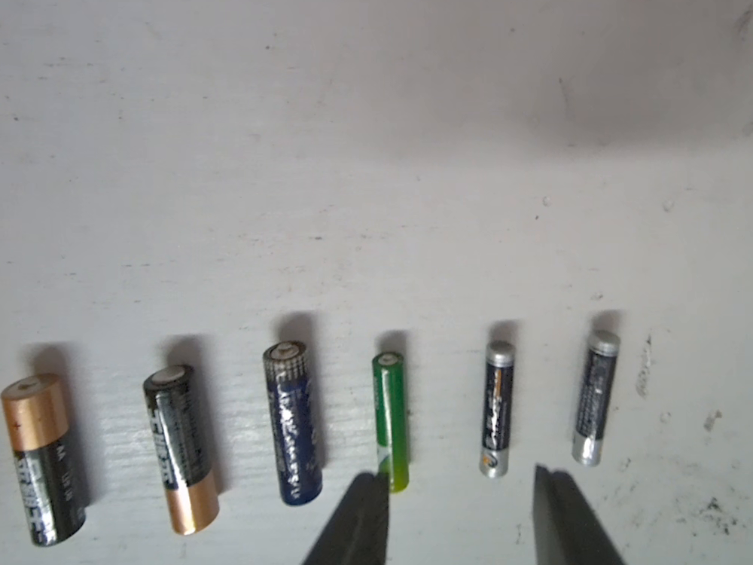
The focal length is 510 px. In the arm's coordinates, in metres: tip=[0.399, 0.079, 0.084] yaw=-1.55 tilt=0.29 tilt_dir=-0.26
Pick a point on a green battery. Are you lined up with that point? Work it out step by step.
Green battery: pixel (388, 365)
Spot straight below the gripper: (439, 332)
Offset right in the picture ≈ -0.016 m
Offset up in the picture ≈ -0.007 m
Picture right, in the arm's axes = (cos(yaw), sin(yaw)) = (cos(-1.55), sin(-1.55)) = (0.021, -1.000)
Picture up, in the arm's axes = (-sin(yaw), cos(yaw)) = (1.000, 0.021)
Move = offset right · picture right + offset up · picture up = -0.016 · (0.021, -1.000) + (-0.007) · (1.000, 0.021) = (-0.007, 0.016) m
Target = tip + move = (0.399, 0.079) + (-0.007, 0.016) = (0.392, 0.095) m
Distance to move = √((-0.007)² + 0.016²) = 0.017 m
Lined up (within 0.02 m)? 0.017 < 0.02, so yes
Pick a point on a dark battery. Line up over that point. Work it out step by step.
Dark battery: pixel (287, 377)
Spot straight below the gripper: (439, 332)
Offset right in the picture ≈ -0.046 m
Offset up in the picture ≈ -0.007 m
Picture right, in the arm's axes = (cos(yaw), sin(yaw)) = (cos(-1.55), sin(-1.55)) = (0.021, -1.000)
Picture up, in the arm's axes = (-sin(yaw), cos(yaw)) = (1.000, 0.021)
Move = offset right · picture right + offset up · picture up = -0.046 · (0.021, -1.000) + (-0.007) · (1.000, 0.021) = (-0.008, 0.046) m
Target = tip + move = (0.399, 0.079) + (-0.008, 0.046) = (0.391, 0.125) m
Distance to move = √((-0.008)² + 0.046²) = 0.047 m
Already lined up (within 0.02 m)? 0.047 ≥ 0.02, so no
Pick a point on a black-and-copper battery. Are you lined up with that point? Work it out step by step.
Black-and-copper battery: pixel (36, 406)
Spot straight below the gripper: (439, 332)
Offset right in the picture ≈ -0.118 m
Offset up in the picture ≈ -0.014 m
Picture right, in the arm's axes = (cos(yaw), sin(yaw)) = (cos(-1.55), sin(-1.55)) = (0.021, -1.000)
Picture up, in the arm's axes = (-sin(yaw), cos(yaw)) = (1.000, 0.021)
Move = offset right · picture right + offset up · picture up = -0.118 · (0.021, -1.000) + (-0.014) · (1.000, 0.021) = (-0.016, 0.118) m
Target = tip + move = (0.399, 0.079) + (-0.016, 0.118) = (0.383, 0.197) m
Distance to move = √((-0.016)² + 0.118²) = 0.119 m
Lined up (within 0.02 m)? 0.119 ≥ 0.02, so no
